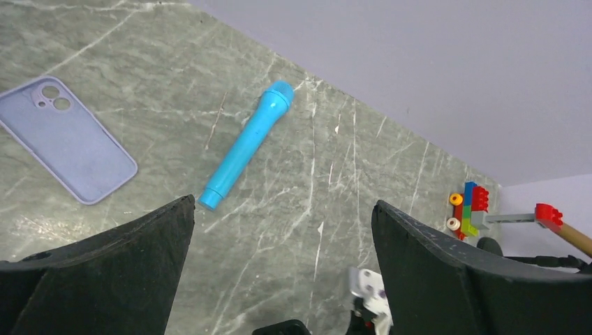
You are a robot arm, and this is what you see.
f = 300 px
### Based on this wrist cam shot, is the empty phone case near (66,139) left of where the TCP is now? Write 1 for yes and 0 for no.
1

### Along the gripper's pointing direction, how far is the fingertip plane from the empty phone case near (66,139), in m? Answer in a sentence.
Looking down the gripper's axis, the fingertips are behind the empty phone case near (66,139) by 0.167m.

